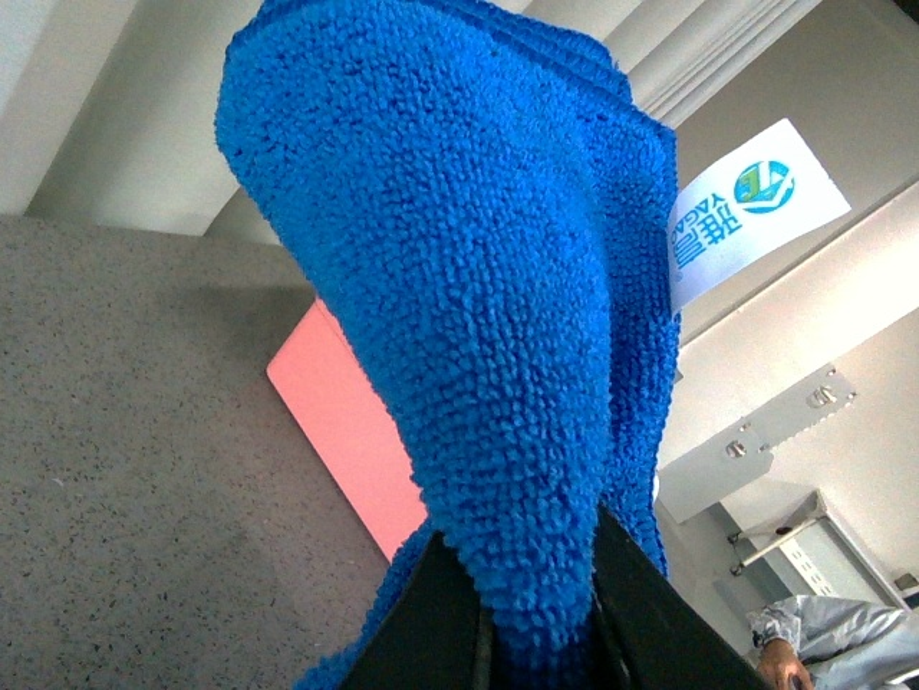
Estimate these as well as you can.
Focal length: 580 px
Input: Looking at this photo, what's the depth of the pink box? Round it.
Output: Roughly 0.46 m.
